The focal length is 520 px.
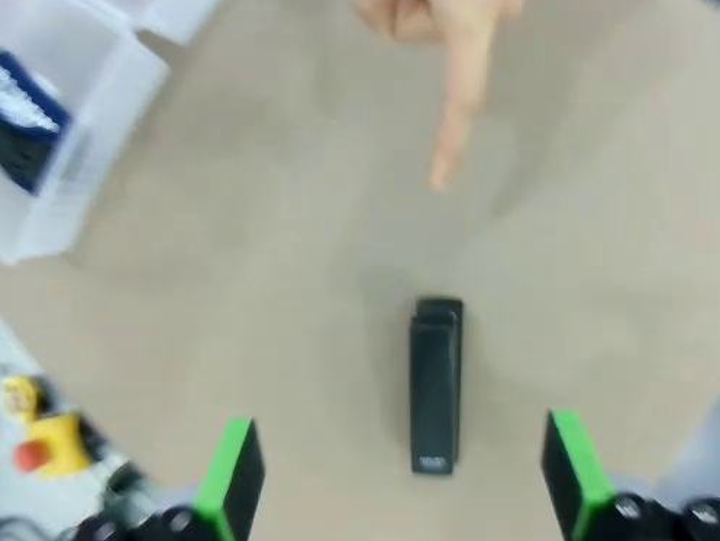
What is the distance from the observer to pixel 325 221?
0.38 metres

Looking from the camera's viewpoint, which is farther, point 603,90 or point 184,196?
point 184,196

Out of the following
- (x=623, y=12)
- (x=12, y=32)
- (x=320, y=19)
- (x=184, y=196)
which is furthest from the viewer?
(x=12, y=32)

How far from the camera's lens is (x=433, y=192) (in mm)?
362

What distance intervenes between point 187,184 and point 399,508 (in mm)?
302

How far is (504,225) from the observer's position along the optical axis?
0.35 metres

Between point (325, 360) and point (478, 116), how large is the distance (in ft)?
0.68

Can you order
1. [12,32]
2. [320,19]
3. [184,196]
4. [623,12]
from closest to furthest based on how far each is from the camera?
[623,12]
[320,19]
[184,196]
[12,32]

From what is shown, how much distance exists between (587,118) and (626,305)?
13.4 centimetres

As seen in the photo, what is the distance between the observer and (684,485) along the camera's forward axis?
112.0cm

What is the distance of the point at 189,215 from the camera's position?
0.41m

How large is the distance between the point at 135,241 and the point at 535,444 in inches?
13.97

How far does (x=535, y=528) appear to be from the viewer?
350 mm

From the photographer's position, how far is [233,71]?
39.5cm

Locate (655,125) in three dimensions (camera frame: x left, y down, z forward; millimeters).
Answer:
(-209, -104, 324)

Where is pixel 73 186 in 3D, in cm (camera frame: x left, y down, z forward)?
(23.8, -6.9, 38.8)

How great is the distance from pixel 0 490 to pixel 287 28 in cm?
79.4

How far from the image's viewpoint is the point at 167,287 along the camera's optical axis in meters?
0.41

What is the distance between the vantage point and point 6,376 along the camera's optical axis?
0.64 meters

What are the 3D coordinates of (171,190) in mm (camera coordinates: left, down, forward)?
(154, -65, 409)

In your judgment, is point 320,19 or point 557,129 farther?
point 320,19

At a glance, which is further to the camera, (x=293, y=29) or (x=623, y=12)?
(x=293, y=29)

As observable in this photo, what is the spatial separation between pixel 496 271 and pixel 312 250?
132 mm
